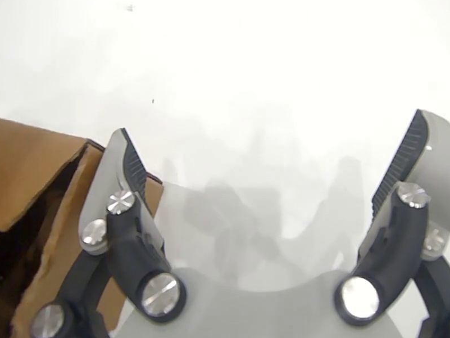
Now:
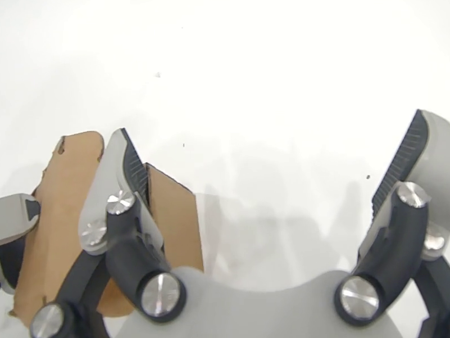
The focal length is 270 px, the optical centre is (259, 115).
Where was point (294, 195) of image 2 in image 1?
[292, 186]
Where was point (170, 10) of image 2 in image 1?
out of view
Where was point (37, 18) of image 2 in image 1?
out of view
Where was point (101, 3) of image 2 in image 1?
out of view
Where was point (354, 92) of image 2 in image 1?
[378, 68]
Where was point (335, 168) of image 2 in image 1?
[348, 158]
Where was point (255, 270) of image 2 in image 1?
[232, 280]
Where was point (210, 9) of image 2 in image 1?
out of view
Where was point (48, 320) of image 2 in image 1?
on the gripper
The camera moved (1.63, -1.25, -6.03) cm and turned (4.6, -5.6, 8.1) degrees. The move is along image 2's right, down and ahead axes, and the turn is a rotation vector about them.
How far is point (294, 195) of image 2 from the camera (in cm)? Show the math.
Match in image 1: (292, 186)
Lens distortion: small
Corrected for the turn = (292, 186) rotated by (-4.6, 5.6, -8.1) degrees = (332, 204)
Disparity in x = 332 - 294 = 38 px
Pixels from centre = 332 - 259 = 73 px
Depth = (focal length * move right - pixels from centre * move ahead) / disparity = (270 * 1.63 - 73 * (-6.03)) / 38 = (440.1 - (-440.19)) / 38 = 880.29 / 38 = 23.2 cm
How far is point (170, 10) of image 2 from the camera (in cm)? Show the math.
Match in image 1: out of view, so can't triangulate
Estimated depth: about 38.8 cm
